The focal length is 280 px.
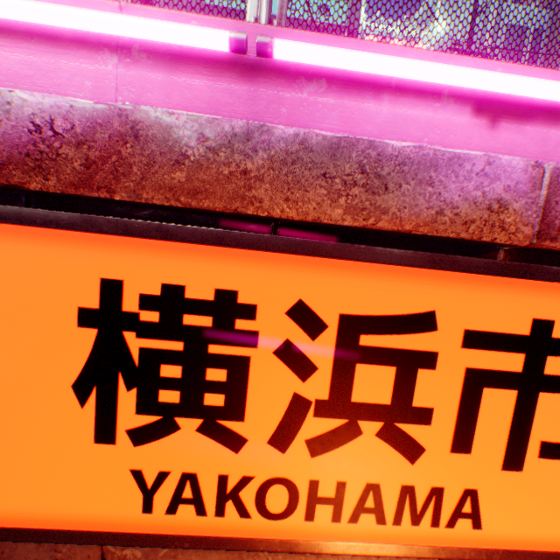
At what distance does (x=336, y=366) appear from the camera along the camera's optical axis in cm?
140

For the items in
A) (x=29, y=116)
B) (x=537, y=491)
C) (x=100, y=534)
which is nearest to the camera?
(x=29, y=116)

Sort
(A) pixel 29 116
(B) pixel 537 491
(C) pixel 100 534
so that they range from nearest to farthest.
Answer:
(A) pixel 29 116, (C) pixel 100 534, (B) pixel 537 491

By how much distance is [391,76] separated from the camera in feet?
5.59

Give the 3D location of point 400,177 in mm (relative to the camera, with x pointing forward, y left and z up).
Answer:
(1257, -540, 461)

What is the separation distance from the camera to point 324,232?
1.43 m

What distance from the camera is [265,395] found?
1.40m

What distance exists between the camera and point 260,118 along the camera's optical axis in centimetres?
170

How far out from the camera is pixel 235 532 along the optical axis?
148 cm

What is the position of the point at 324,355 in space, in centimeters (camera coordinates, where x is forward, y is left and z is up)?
(139, -22, -38)

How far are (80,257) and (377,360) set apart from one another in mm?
1498

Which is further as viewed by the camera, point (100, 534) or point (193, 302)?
point (100, 534)

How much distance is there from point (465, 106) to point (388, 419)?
1.93m

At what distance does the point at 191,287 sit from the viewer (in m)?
1.32

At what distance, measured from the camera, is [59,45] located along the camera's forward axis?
160 cm

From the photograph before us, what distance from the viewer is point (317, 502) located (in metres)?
1.48

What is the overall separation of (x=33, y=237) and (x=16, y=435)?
97cm

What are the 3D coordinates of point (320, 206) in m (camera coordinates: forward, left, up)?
(1.25, -0.18, 0.33)

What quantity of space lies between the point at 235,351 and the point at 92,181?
981 millimetres

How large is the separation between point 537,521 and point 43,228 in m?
2.98

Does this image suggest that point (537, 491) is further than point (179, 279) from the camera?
Yes

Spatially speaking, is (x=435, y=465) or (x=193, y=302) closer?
(x=193, y=302)

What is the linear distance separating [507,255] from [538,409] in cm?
83
